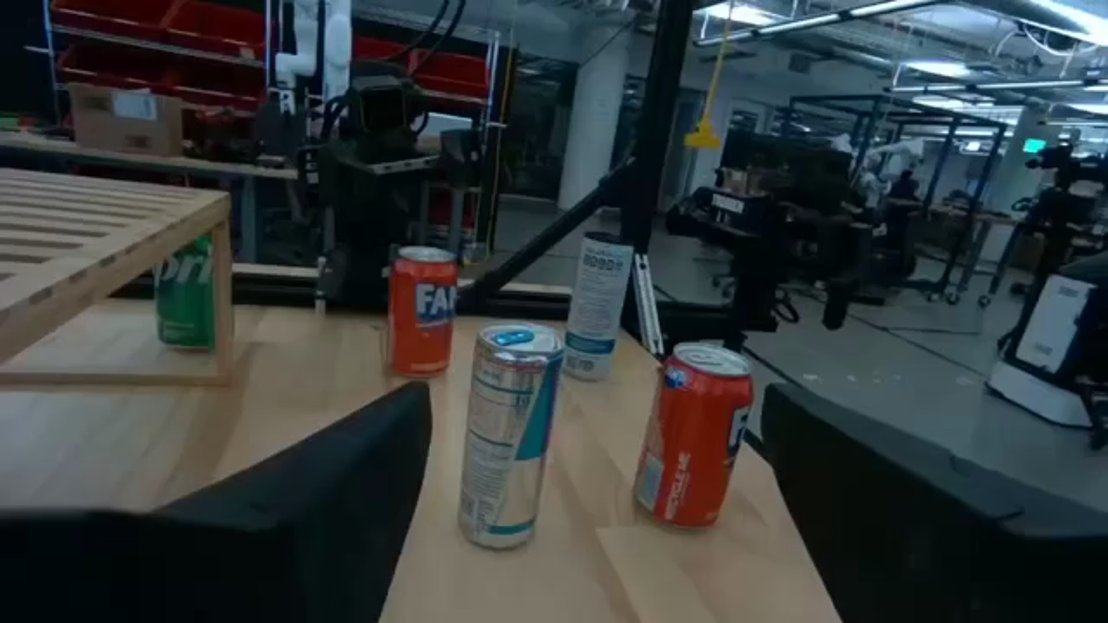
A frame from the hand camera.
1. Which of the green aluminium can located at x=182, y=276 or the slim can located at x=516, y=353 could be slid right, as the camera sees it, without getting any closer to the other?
The slim can
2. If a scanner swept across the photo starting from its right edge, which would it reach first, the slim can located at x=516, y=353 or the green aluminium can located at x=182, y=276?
The slim can
